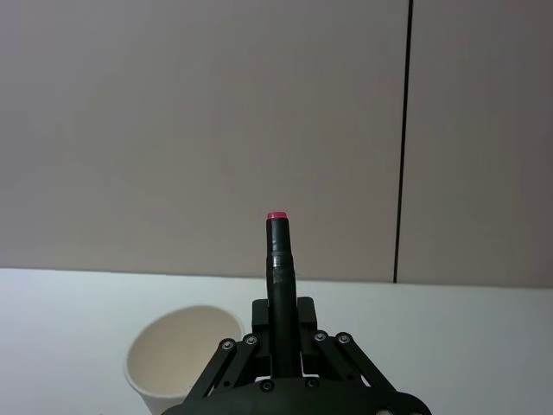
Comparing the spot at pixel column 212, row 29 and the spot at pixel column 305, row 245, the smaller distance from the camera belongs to the spot at pixel column 212, row 29.
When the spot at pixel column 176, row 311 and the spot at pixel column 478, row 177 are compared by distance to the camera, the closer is the spot at pixel column 176, row 311.
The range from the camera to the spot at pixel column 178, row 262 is 21.2 inches.
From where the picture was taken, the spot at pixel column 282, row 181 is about 17.1 inches away.
